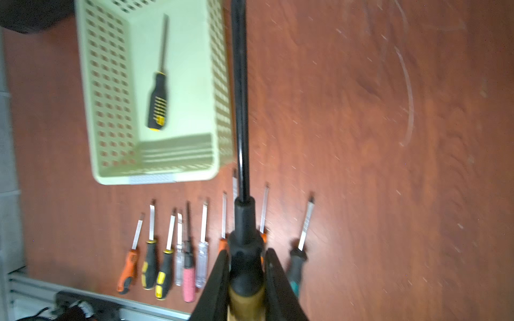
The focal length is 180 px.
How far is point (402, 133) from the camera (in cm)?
23.5
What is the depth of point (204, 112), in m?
0.302
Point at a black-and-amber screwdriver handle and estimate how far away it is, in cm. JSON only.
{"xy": [148, 275], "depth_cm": 33.7}
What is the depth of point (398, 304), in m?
0.247
